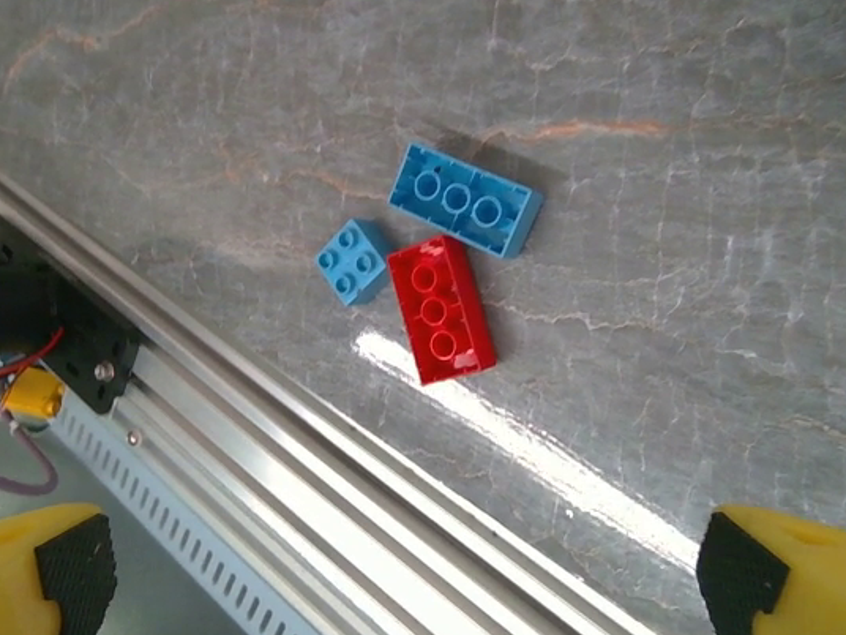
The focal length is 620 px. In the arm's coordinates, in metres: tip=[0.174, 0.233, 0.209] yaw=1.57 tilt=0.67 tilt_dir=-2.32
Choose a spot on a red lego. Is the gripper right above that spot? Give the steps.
Red lego: pixel (433, 277)
Where the gripper would land: (636, 376)
Error right in the picture ≈ -0.089 m
Error up in the picture ≈ 0.043 m
Picture right, in the arm's axes = (cos(yaw), sin(yaw)) = (cos(1.57), sin(1.57)) = (0.001, 1.000)
Picture up, in the arm's axes = (-sin(yaw), cos(yaw)) = (-1.000, 0.001)
Move = error right × picture right + error up × picture up = -0.089 × (0.001, 1.000) + 0.043 × (-1.000, 0.001) = (-0.043, -0.089) m
Goal = tip + move = (0.174, 0.233) + (-0.043, -0.089) = (0.131, 0.144) m
Length of the move = √((-0.043)² + (-0.089)²) = 0.099 m
Lined up (within 0.02 m)? 0.099 ≥ 0.02, so no
